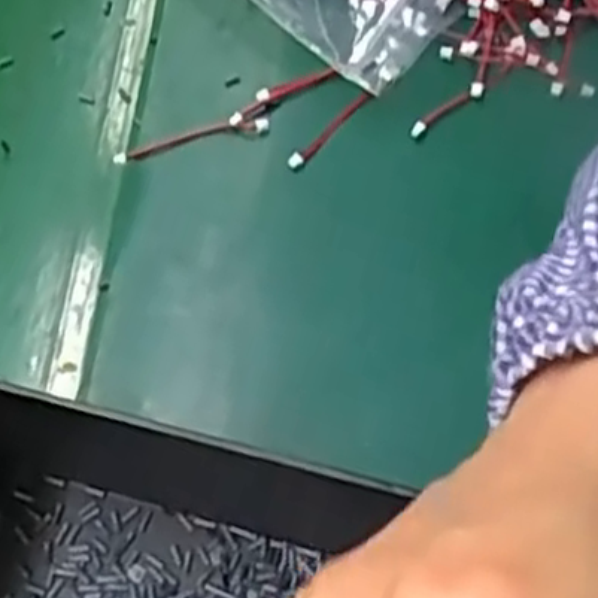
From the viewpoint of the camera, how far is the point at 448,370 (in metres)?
0.350

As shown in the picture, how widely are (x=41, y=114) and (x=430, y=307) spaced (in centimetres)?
16.4

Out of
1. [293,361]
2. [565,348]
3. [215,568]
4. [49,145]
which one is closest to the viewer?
[565,348]

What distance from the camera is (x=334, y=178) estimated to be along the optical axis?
1.201 ft

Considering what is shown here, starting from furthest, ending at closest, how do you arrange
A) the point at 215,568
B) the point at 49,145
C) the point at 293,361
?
the point at 49,145
the point at 293,361
the point at 215,568

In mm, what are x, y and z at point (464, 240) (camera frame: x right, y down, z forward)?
(59, -21, 366)

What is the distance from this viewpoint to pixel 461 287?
36.3 cm

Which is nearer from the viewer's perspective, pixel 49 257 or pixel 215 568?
pixel 215 568

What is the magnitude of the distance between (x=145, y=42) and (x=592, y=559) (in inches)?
11.84

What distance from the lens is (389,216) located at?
0.366 meters

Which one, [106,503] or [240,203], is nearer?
[106,503]

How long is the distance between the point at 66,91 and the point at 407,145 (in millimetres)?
134

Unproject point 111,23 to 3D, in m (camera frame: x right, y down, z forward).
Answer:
(-0.076, -0.111, 0.407)

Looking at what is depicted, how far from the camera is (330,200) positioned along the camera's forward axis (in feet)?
1.200

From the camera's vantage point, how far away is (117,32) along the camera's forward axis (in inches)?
15.87

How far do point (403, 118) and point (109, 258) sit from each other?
11.7 centimetres

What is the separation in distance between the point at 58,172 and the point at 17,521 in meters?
0.127

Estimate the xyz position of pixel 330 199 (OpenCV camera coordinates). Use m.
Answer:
(0.011, -0.036, 0.366)

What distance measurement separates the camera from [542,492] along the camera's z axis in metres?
0.163

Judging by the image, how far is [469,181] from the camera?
37.0cm

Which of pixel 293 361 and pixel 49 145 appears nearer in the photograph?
pixel 293 361

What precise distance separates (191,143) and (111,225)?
0.041 meters

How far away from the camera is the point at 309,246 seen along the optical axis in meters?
0.360
